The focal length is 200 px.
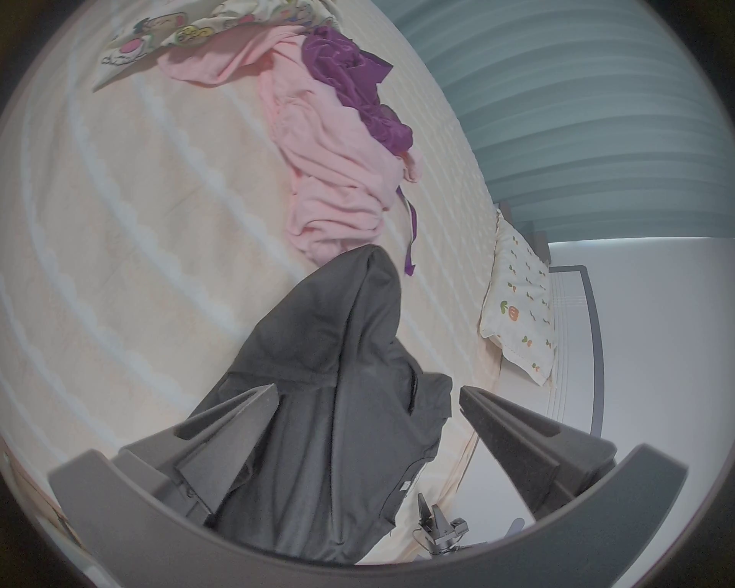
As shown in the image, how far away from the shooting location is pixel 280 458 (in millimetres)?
156

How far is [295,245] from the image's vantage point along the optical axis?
0.18 m

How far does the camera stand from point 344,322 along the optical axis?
0.20m

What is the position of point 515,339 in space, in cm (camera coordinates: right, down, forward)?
(47.9, 14.4, 53.7)

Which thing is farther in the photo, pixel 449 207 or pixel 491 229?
pixel 491 229

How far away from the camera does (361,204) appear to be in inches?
6.59

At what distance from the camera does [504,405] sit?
0.206 feet

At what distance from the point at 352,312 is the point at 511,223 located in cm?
141.3

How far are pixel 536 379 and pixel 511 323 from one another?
272 millimetres

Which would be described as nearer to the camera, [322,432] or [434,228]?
[322,432]

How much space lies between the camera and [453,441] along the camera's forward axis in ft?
1.51

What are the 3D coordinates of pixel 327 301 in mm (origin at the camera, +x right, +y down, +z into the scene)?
(-37, 7, 188)

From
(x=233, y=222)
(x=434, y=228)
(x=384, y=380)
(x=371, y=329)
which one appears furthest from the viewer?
(x=434, y=228)

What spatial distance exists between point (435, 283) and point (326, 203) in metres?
0.27

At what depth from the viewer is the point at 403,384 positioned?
285mm

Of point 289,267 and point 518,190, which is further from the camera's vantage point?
point 518,190

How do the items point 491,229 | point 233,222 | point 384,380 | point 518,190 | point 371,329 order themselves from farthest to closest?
point 518,190, point 491,229, point 384,380, point 371,329, point 233,222

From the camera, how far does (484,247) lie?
61.9 cm

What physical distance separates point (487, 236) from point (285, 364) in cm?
76.7

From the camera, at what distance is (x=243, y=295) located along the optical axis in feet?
0.51

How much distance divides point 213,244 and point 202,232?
0.52 inches

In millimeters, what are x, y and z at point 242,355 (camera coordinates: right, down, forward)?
(-99, 49, 140)

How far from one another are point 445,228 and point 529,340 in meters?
0.49
